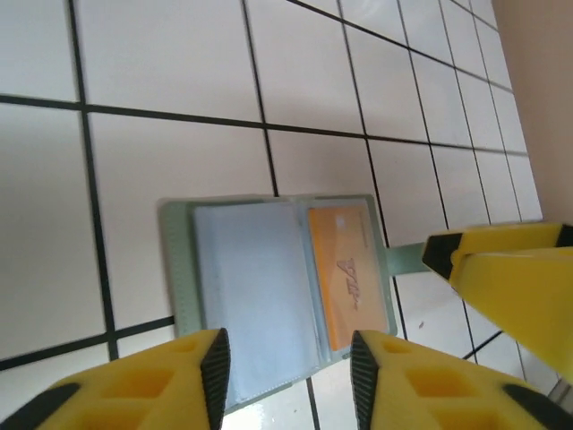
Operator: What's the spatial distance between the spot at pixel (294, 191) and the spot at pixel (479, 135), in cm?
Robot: Somewhere around 31.6 cm.
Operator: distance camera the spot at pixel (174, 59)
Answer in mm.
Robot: Around 187 mm.
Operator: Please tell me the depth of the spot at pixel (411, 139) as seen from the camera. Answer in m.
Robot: Its depth is about 0.324 m.
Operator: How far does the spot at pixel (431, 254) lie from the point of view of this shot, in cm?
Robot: About 17.8 cm.
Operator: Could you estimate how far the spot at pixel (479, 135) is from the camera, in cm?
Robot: About 42.4 cm.
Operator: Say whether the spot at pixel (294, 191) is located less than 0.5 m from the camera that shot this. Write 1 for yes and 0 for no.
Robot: 1
